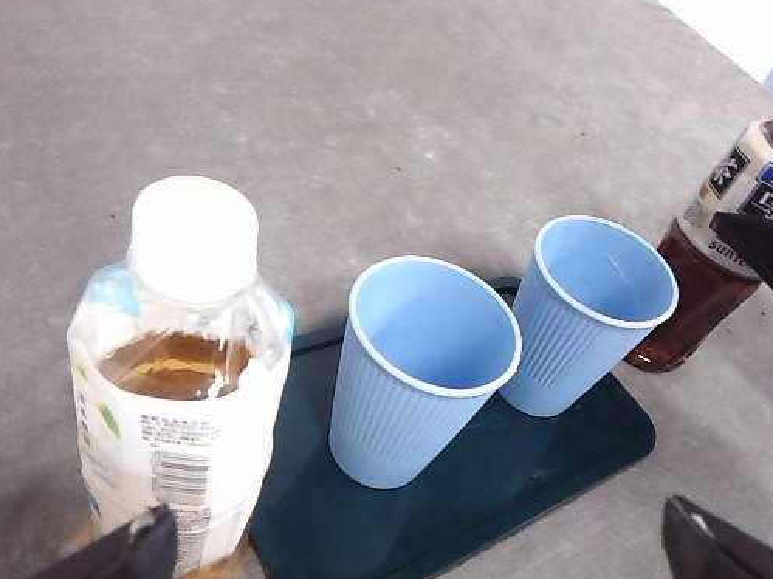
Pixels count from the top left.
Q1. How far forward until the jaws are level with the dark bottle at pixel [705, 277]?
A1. Something like 12.6 inches.

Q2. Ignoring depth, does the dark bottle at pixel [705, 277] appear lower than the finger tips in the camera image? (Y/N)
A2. N.

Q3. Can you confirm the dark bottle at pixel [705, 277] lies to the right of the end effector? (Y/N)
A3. Y

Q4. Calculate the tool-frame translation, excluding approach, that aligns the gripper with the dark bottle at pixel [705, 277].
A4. The gripper should go 6.8 inches to the right and 1.5 inches down.

